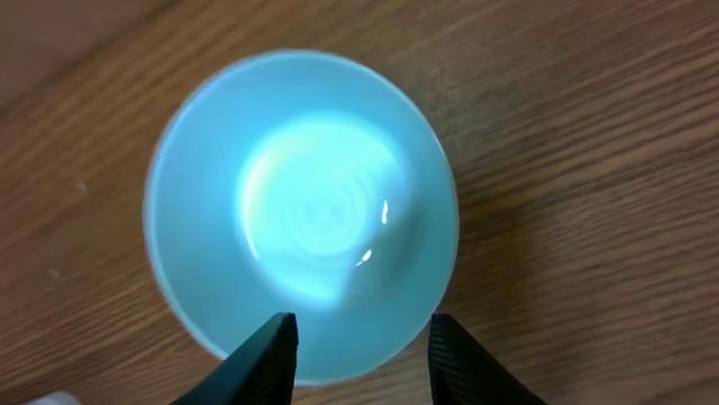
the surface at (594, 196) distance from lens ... 15.0 centimetres
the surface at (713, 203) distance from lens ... 14.0 centimetres
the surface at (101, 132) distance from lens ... 20.7 centimetres
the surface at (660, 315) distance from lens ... 14.6 centimetres
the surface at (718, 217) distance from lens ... 14.0 centimetres
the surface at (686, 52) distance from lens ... 14.0 centimetres
